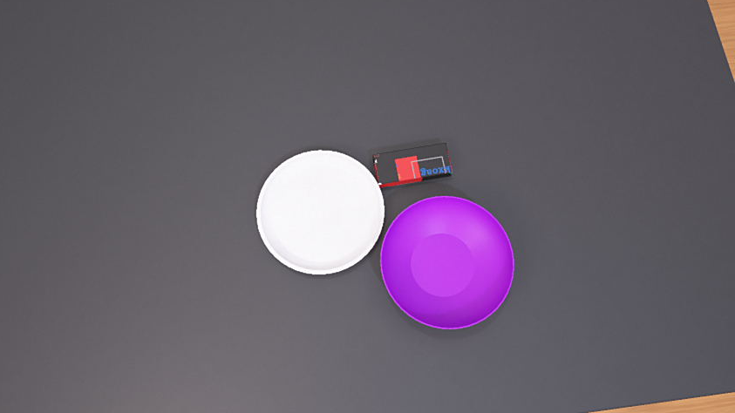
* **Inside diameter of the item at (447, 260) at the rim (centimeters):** 13.6cm
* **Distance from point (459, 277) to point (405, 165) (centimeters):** 13.6cm
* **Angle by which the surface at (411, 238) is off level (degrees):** 29 deg
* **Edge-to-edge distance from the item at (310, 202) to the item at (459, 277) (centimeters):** 1.4cm
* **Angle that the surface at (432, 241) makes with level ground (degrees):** 0 deg
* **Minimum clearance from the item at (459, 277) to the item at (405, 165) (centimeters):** 3.3cm
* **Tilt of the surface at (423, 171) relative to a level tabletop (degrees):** 1 deg
